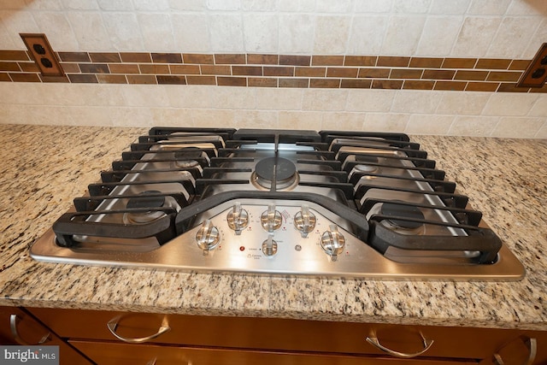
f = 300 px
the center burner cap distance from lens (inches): 25.6
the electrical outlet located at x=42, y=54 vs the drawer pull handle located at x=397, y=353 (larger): electrical outlet
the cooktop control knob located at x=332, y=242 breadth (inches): 1.6
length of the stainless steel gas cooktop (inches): 32.5
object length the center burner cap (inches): 3.7
